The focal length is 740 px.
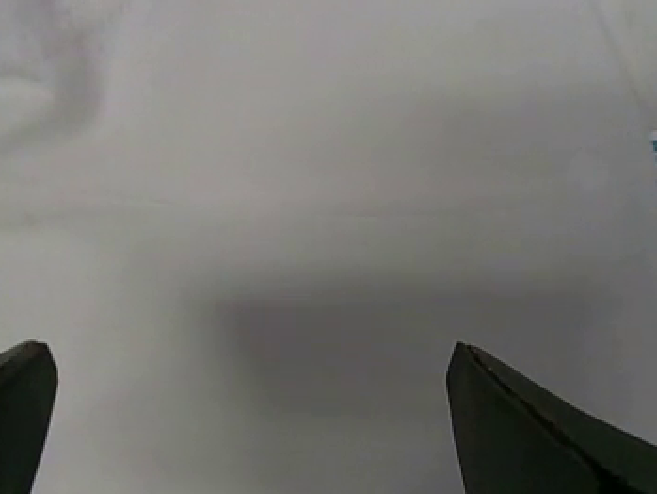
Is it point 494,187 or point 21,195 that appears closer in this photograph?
point 494,187

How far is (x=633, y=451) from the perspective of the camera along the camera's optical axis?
0.304 ft

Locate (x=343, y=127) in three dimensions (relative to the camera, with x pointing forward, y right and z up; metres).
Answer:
(0.200, 0.004, 0.032)

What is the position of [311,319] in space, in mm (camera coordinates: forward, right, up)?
(214, -5, -21)

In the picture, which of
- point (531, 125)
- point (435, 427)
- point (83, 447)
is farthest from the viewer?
point (83, 447)

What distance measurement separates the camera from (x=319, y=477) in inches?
8.83

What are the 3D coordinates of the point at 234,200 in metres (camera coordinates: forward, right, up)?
(0.210, -0.027, 0.013)

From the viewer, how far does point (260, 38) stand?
0.652 feet

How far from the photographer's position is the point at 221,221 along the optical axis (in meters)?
0.212

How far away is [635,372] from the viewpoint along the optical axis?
202 millimetres

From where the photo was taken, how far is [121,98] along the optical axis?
0.209 m

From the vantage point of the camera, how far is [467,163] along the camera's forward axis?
0.647 ft

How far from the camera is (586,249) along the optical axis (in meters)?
0.197

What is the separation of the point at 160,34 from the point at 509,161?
0.100 meters

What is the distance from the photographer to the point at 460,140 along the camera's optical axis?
196 mm

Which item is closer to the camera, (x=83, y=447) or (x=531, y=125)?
(x=531, y=125)

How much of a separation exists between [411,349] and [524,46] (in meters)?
0.086

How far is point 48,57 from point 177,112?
0.137 feet

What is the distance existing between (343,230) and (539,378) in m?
0.068

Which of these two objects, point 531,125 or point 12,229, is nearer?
point 531,125

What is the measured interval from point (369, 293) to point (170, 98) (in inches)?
3.08

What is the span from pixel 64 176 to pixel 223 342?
0.068m

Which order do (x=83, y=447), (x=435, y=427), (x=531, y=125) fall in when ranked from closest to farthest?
(x=531, y=125), (x=435, y=427), (x=83, y=447)
